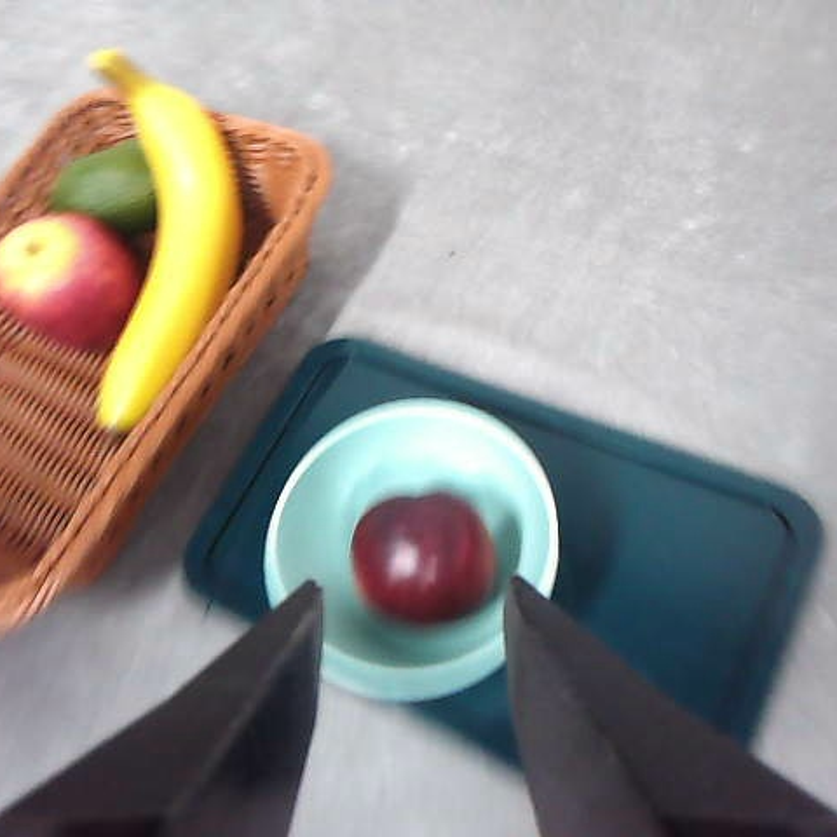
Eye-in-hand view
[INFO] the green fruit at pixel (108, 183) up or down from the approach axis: up
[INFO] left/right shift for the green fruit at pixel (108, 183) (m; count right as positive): -0.165
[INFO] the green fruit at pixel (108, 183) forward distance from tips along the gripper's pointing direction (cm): 34.5
